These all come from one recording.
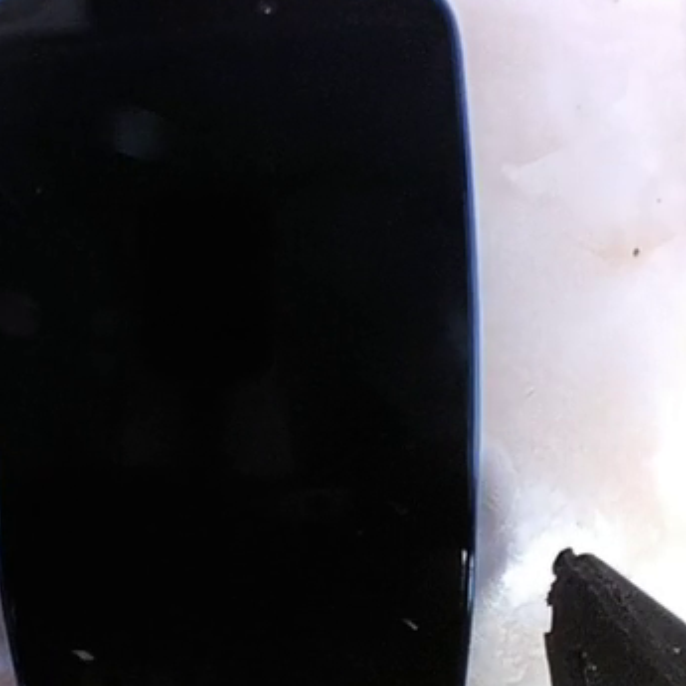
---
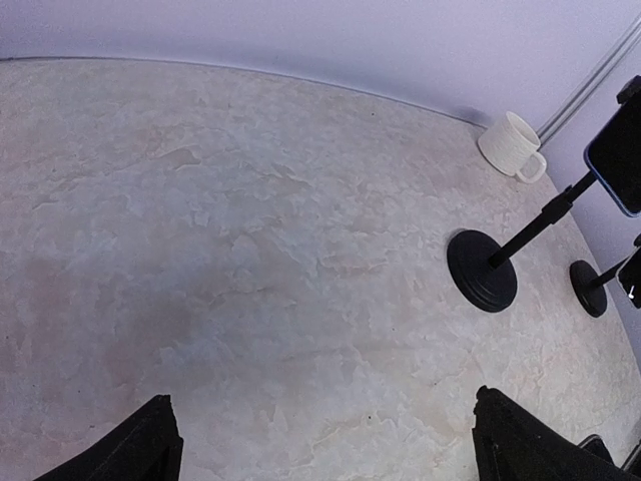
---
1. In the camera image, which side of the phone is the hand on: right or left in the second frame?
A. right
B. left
B
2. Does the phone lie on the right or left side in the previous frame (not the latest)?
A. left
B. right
A
